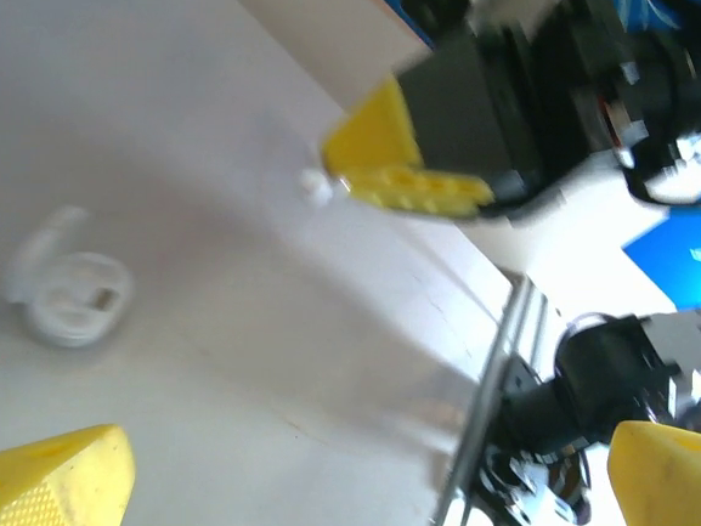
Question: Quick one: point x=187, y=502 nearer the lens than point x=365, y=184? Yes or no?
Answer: No.

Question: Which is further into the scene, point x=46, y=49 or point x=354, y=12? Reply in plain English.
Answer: Farther: point x=354, y=12

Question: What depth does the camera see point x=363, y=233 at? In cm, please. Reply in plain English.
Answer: Approximately 50.6 centimeters.

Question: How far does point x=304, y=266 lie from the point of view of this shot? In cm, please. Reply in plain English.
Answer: Approximately 41.5 centimeters.

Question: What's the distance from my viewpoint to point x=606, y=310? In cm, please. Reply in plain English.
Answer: About 69.3 centimeters from the camera.

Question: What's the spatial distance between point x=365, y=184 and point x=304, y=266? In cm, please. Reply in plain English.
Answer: Close to 24.0 centimeters.

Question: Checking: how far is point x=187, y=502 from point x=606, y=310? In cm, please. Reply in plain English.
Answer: Roughly 64.7 centimeters.

